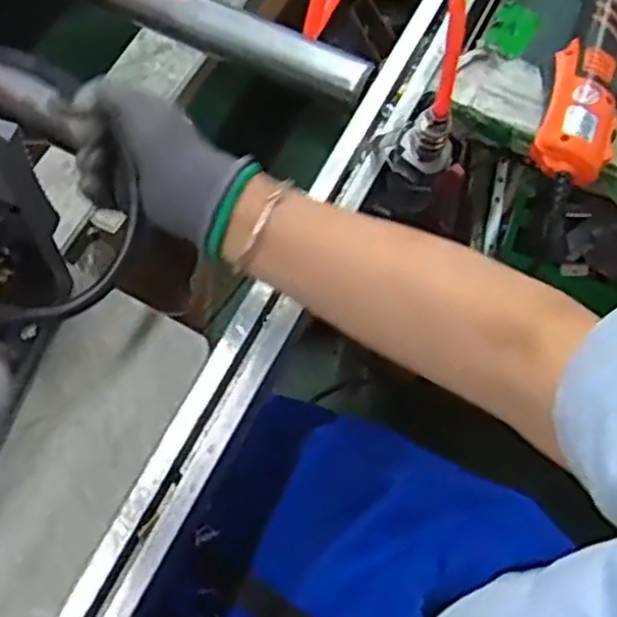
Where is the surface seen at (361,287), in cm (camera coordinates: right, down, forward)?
(2.8, -1.2, 41.9)

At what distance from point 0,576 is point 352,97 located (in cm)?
44.8

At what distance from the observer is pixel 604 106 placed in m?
0.539

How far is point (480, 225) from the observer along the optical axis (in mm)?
994

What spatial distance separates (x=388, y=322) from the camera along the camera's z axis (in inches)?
16.46

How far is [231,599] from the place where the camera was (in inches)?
24.29

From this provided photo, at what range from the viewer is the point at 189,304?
1.055 metres

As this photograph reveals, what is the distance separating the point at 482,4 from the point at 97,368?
0.429 m

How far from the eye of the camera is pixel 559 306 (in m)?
0.392

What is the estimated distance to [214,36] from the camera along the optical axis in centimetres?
65.5

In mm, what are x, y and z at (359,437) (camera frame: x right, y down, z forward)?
(39, 99, 617)

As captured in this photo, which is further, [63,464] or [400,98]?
[400,98]

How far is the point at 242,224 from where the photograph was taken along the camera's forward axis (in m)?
0.438

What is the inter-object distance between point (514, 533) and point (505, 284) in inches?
7.07

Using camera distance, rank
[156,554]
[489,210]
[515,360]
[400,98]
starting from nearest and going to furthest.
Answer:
[515,360] → [156,554] → [400,98] → [489,210]

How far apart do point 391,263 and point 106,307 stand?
0.743 ft

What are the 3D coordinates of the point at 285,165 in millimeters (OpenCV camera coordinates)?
(-43, -268, 1398)

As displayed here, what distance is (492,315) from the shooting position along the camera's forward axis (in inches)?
15.63

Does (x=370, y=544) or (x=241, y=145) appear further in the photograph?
(x=241, y=145)

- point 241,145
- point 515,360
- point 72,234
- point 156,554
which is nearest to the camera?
point 515,360

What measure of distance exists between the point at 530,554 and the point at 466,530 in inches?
1.69

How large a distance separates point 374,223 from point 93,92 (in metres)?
0.195

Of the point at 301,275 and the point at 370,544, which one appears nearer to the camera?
the point at 301,275
